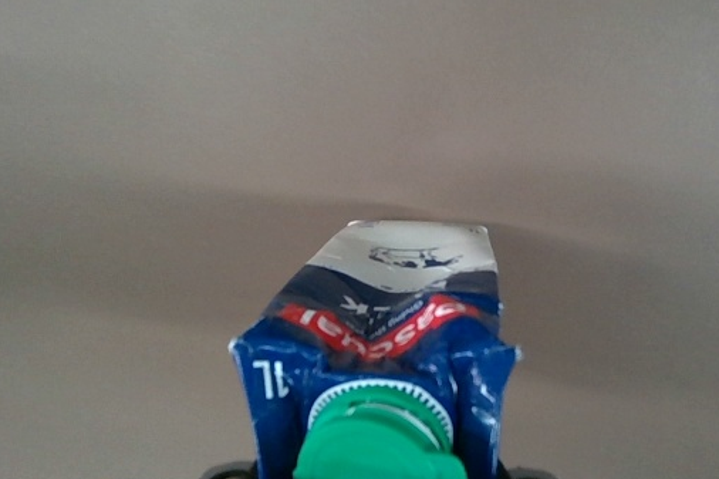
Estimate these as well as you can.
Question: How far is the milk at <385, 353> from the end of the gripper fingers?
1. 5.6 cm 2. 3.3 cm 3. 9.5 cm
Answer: 1.

